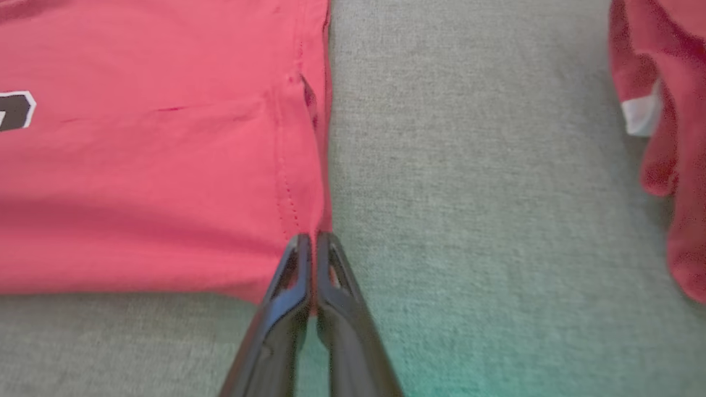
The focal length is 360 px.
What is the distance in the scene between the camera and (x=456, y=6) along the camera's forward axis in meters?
0.206

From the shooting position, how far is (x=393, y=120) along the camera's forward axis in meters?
0.154

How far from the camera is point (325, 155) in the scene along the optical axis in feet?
0.451

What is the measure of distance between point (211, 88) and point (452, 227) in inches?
4.86

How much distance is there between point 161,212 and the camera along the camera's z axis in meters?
0.120

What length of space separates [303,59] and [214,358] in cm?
13.2

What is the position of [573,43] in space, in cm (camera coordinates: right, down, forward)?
(10.6, -7.5, 18.6)

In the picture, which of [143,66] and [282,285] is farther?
[143,66]

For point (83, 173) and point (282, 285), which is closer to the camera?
point (282, 285)

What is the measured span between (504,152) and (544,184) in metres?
0.019

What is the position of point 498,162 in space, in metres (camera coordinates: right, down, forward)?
(0.055, -0.013, 0.144)

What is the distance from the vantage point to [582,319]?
0.113 m

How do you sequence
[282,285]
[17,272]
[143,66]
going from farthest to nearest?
[143,66], [17,272], [282,285]

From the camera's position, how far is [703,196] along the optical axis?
0.111 metres

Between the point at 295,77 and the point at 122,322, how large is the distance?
0.380 feet

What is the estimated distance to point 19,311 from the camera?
10.8 cm

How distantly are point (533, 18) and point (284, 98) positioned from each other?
142 mm

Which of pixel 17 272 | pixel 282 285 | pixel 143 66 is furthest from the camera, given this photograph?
pixel 143 66

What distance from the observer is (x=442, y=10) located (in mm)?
204

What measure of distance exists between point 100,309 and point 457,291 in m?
0.119

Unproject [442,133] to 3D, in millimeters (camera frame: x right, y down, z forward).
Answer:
(36, -26, 151)

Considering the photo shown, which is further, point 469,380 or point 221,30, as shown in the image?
point 221,30

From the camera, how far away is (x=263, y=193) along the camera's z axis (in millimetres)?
126
